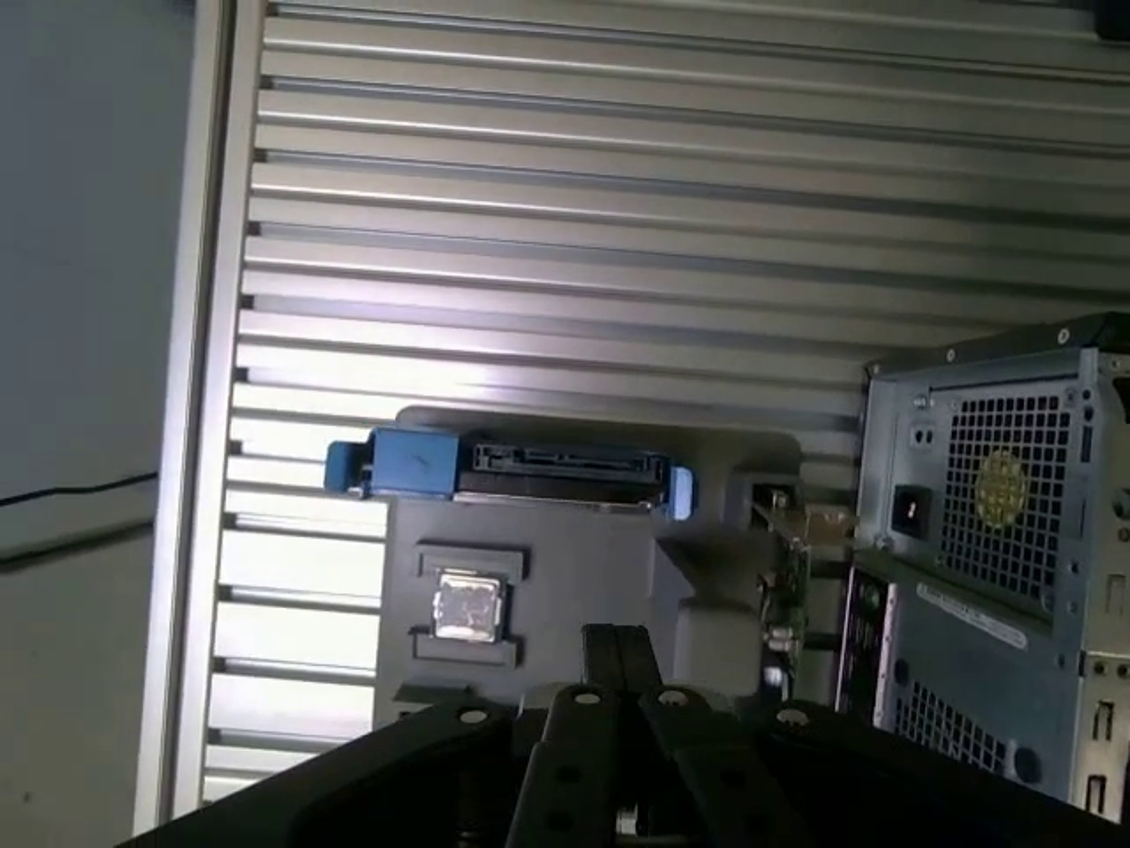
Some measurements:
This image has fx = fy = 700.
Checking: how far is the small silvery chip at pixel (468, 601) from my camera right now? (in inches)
14.0 inches.

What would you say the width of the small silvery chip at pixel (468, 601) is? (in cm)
3.4 centimeters.

